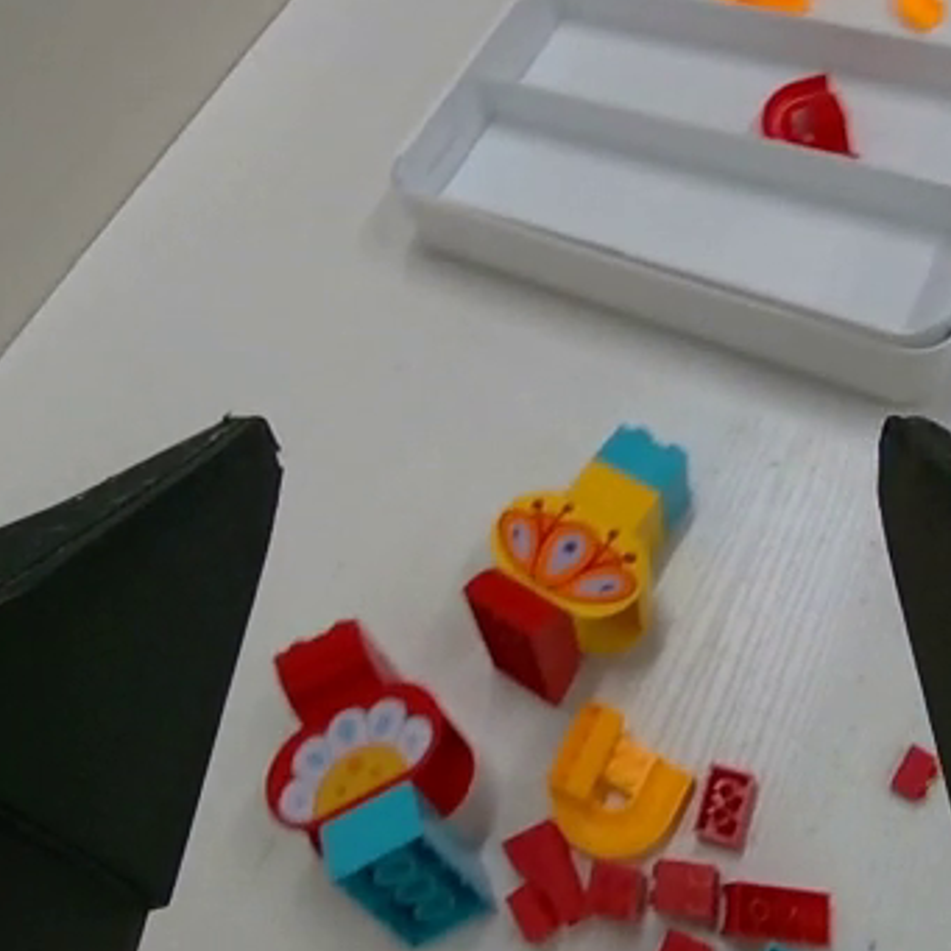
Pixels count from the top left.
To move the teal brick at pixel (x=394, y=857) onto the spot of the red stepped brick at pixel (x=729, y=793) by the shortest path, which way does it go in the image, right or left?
right
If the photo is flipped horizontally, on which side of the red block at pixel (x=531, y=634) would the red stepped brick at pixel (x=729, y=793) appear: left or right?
left
